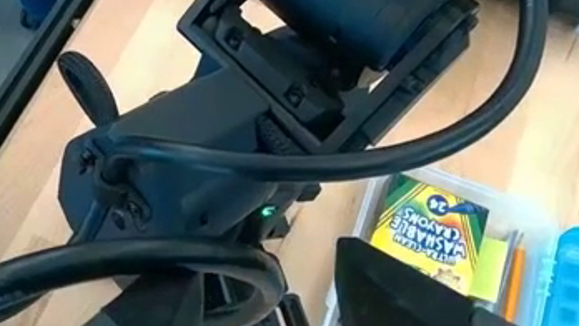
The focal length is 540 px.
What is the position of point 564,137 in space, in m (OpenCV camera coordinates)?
(0.221, -0.021, 0.465)

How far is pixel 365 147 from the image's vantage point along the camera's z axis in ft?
0.616

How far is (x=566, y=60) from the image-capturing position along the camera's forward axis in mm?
496

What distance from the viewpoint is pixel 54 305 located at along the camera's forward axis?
363 millimetres

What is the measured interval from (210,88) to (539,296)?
1.060 ft

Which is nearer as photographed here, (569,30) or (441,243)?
(441,243)

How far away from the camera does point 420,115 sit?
1.506 feet

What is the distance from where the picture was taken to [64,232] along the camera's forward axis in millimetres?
384

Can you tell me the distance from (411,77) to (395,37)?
21mm

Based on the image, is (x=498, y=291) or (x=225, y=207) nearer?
(x=225, y=207)

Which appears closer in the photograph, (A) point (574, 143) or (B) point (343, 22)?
(B) point (343, 22)

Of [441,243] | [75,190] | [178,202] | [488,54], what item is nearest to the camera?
[178,202]

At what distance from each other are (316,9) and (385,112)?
4.1 cm

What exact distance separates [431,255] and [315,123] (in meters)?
0.222

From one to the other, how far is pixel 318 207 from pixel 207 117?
251mm

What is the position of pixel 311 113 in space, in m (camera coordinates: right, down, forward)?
(0.007, -0.016, 0.183)

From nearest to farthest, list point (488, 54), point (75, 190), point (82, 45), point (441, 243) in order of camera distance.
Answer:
point (75, 190) → point (441, 243) → point (82, 45) → point (488, 54)

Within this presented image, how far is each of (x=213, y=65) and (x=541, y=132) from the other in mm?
355

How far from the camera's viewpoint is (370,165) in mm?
130

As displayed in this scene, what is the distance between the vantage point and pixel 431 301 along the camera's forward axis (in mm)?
80

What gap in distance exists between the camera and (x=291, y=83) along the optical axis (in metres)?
0.185

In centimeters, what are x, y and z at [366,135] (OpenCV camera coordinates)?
(2.5, -0.9, 18.7)

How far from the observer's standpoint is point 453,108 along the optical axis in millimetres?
464
